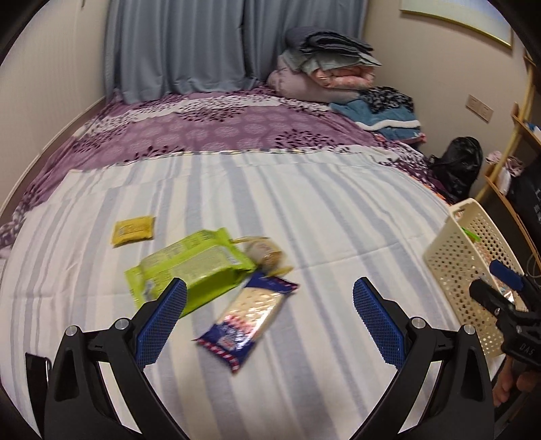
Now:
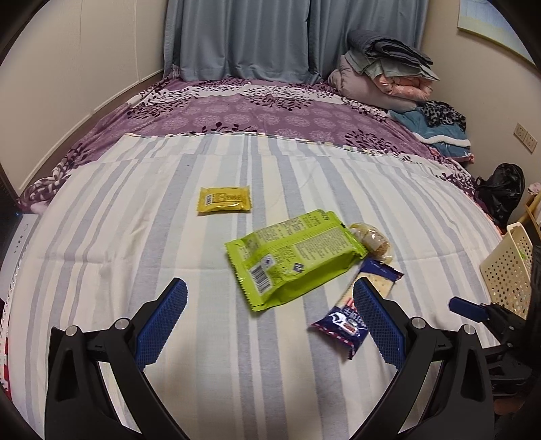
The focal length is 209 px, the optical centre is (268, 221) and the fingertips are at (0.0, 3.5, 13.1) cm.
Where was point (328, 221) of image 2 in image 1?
[207, 241]
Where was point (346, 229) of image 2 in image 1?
[232, 245]
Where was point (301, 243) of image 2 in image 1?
[178, 266]
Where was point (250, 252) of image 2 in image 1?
[142, 277]
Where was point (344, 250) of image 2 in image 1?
[218, 269]
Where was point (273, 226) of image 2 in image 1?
[156, 253]
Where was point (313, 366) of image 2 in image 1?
[203, 377]
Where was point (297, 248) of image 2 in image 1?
[173, 271]
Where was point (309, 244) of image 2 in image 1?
[185, 266]
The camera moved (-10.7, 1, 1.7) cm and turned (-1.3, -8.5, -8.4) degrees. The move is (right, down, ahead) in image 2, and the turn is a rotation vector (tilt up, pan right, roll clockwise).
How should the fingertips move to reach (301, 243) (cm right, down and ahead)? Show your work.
Match in image 1: (178, 266)
Lens distortion: too large to triangulate
Estimated depth ≈ 20.9 cm
Right of the camera = (x - centre x) * depth / focal length = (301 - 268) * 20.9 / 209 = 3.3 cm
Down from the camera = (y - centre y) * depth / focal length = (243 - 221) * 20.9 / 209 = 2.2 cm
Offset = (right, down, depth) - fingertips = (3.3, 2.2, 20.9) - (0.0, 3.5, 13.1) = (3.3, -1.3, 7.8) cm
Would closing now pinch that exact spot? no
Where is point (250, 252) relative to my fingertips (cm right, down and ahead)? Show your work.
Match in image 1: (142, 277)
Lens distortion: too large to triangulate
Estimated depth ≈ 21.5 cm
Right of the camera = (x - centre x) * depth / focal length = (250 - 268) * 21.5 / 209 = -1.9 cm
Down from the camera = (y - centre y) * depth / focal length = (252 - 221) * 21.5 / 209 = 3.2 cm
Offset = (right, down, depth) - fingertips = (-1.9, 3.2, 21.5) - (0.0, 3.5, 13.1) = (-1.9, -0.3, 8.4) cm
Would closing now pinch that exact spot? no
